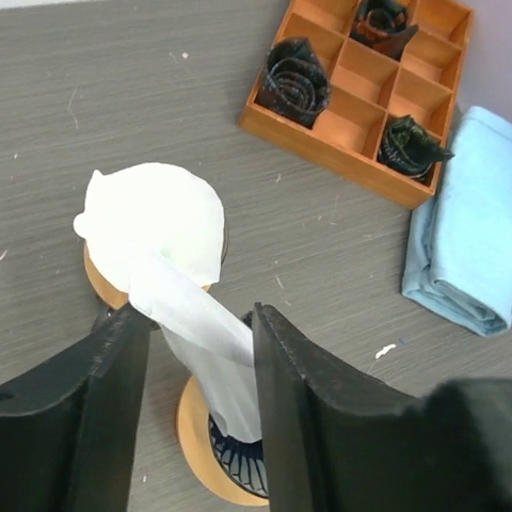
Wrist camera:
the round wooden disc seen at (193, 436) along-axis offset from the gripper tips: 3.5 centimetres
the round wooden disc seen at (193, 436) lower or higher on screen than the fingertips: lower
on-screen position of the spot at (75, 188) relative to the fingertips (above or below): above
